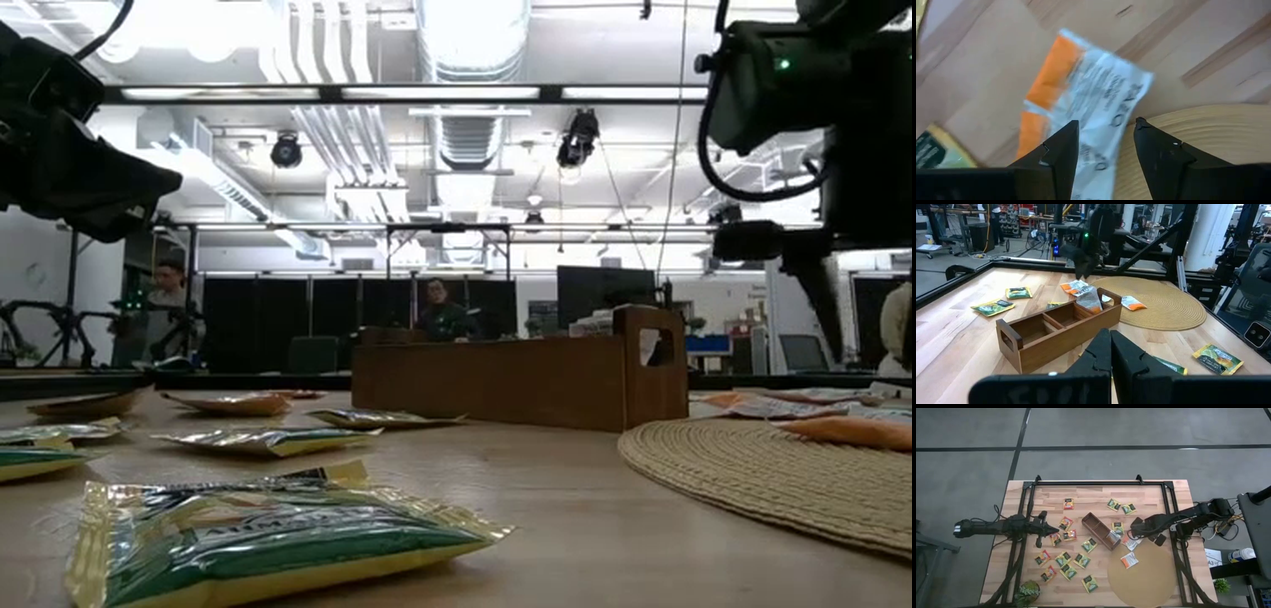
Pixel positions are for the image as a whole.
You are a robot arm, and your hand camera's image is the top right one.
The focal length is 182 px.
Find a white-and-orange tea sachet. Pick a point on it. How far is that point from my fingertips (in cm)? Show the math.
Where the fingertips would meet: at (1110, 130), depth ≈ 10.9 cm
White-and-orange tea sachet: at (1093, 117), depth ≈ 13.3 cm
Ahead = object depth - fingertip depth = 13.3 - 10.9 = 2.4 cm
Right of the fingertips ≈ -1.0 cm
Down from the fingertips ≈ -0.5 cm
Total distance = √(ahead² + right² + down²) = √(2.4² + (-1.0)² + (-0.5)²) = 2.6 cm
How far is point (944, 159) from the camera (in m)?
0.160
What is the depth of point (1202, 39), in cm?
12.7
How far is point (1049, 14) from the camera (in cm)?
13.1
